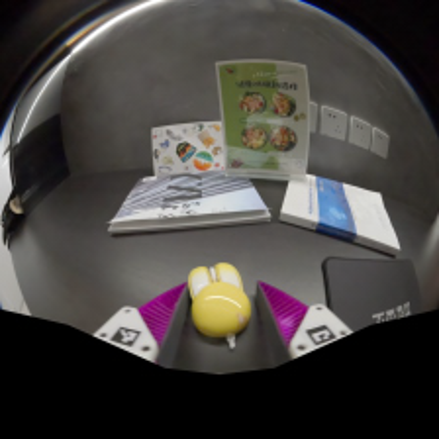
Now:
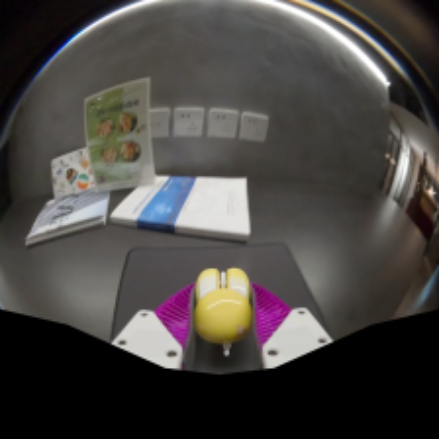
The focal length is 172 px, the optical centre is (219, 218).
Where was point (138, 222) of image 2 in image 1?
[319, 225]
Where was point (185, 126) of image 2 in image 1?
[331, 126]
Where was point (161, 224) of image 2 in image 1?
[344, 231]
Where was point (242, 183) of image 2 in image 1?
[378, 197]
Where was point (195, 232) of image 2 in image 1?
[369, 243]
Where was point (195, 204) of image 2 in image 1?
[359, 213]
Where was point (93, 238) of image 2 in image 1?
[257, 237]
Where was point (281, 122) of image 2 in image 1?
[395, 143]
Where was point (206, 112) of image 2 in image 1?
[348, 118]
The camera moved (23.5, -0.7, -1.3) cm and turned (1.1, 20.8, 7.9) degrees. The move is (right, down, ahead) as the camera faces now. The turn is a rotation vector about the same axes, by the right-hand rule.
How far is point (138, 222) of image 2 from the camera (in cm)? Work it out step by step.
Same point in image 1: (319, 225)
Lens distortion: too large to triangulate
Depth ≈ 32.3 cm
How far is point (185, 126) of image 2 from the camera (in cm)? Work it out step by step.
Same point in image 1: (331, 126)
Lens distortion: too large to triangulate
Depth ≈ 45.3 cm
